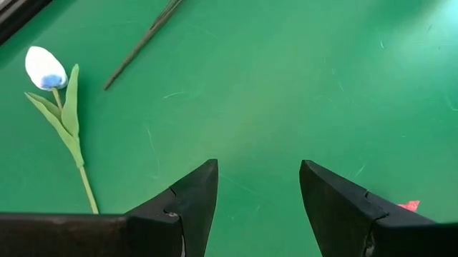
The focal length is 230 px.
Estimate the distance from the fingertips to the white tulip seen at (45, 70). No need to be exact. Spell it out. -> Twenty-seven centimetres.
